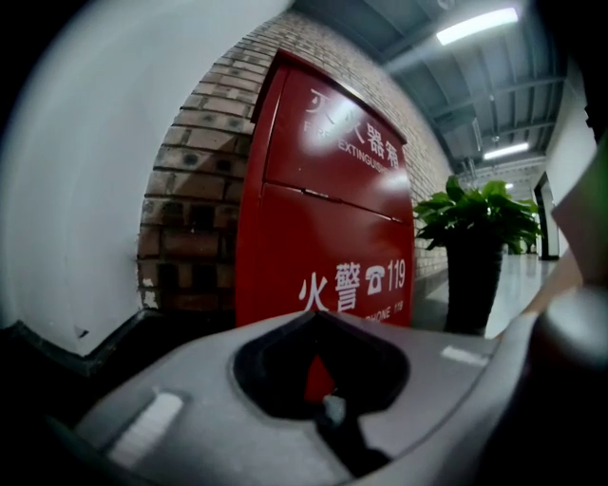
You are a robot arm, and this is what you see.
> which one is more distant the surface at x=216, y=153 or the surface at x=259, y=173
The surface at x=216, y=153.
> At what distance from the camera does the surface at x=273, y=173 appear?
Around 4.9 inches.
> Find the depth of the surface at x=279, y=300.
Around 4.9 inches.
